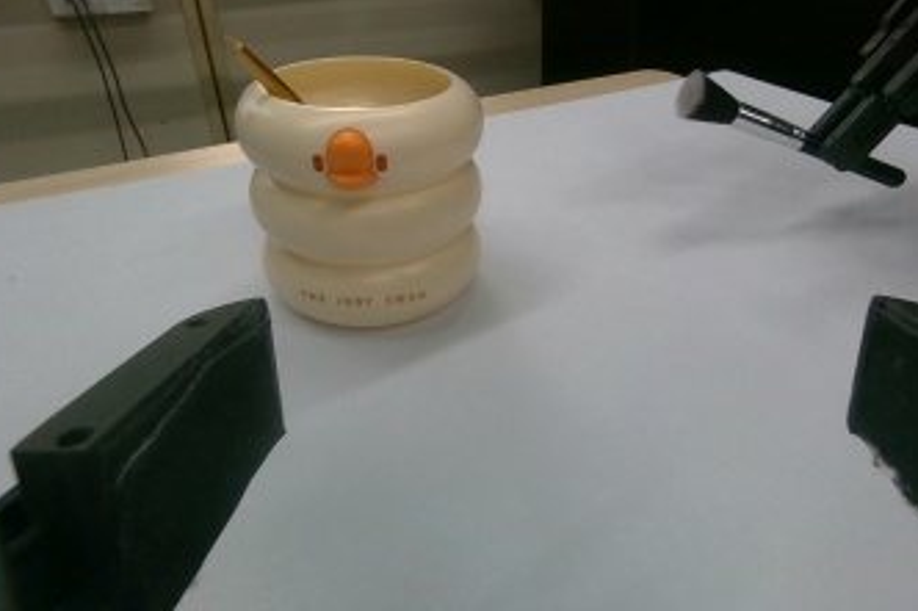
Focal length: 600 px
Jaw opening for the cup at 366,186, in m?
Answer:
around 0.096 m
